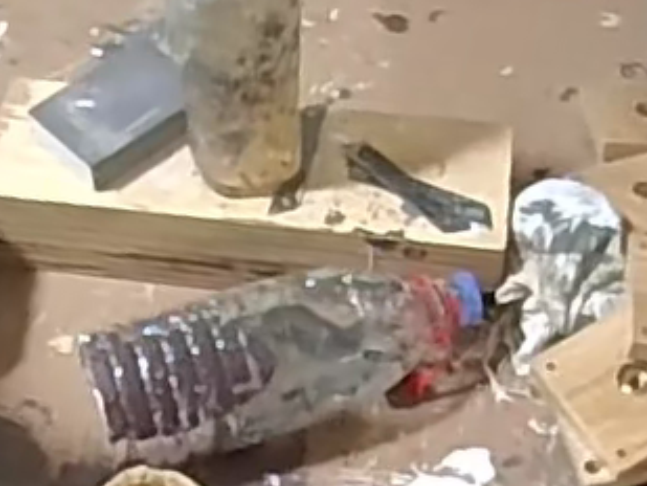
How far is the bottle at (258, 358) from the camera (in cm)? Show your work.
Edges: (98, 414), (482, 292)
True size ~ 23.4 cm
Size in the image = sqrt((482 - 98)**2 + (414 - 292)**2) = 403 px
Focal length ~ 1190 px
Distance = focal length * true size / size in the image = 1190 * 23.4 / 403 = 69.1 cm
